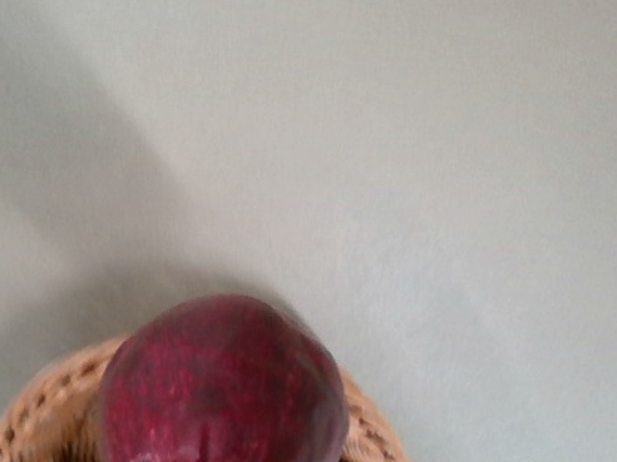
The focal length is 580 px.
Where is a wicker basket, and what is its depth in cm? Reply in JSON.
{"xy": [39, 458], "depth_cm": 33.2}
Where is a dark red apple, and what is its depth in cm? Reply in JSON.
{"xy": [223, 413], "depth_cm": 12.4}
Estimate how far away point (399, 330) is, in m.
0.37
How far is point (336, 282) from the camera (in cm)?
35.1
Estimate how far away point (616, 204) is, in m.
0.35
